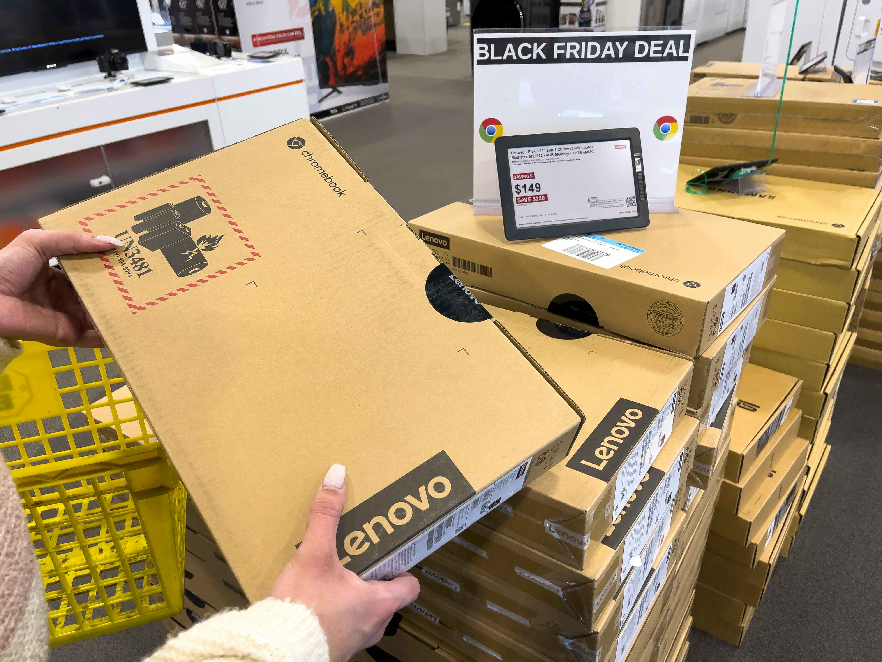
### For a 19 centimeters opening, is the white sign board narrow enough? Format: JSON
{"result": false}

### Regardless of distance from the camera, is the cardboard box at (319, 363) or the digital price tag bigger? Format: JSON
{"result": "cardboard box"}

### Give an estimate of the overall length of the stack of cardboard boxes at (753, 501). Report lengths in centimeters. Format: JSON
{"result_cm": 41.0}

